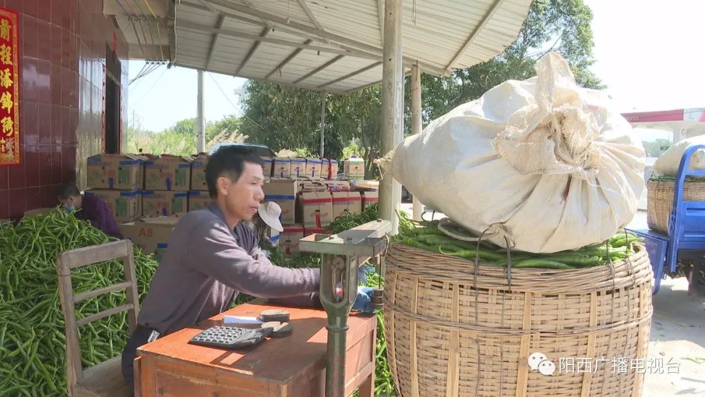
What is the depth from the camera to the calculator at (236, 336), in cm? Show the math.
Edges: (188, 342), (273, 329)
Physical span across the line of sight ≈ 30.3 cm
Span in the image = √((273 - 188)² + (342 - 329)²) = 86 px
Focal length ≈ 510 px
Depth = focal length × physical span / span in the image = 510 × 30.3 / 86 = 179.7 cm
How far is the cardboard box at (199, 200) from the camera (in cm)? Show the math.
Edges: (188, 200), (211, 200)
Physical span across the line of sight ≈ 31.4 cm
Span in the image = 211 - 188 = 23 px
Depth = focal length × physical span / span in the image = 510 × 31.4 / 23 = 696.3 cm
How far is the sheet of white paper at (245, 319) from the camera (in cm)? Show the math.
Edges: (222, 321), (263, 321)
Physical span across the line of sight ≈ 16.3 cm
Span in the image = 263 - 222 = 41 px
Depth = focal length × physical span / span in the image = 510 × 16.3 / 41 = 202.8 cm
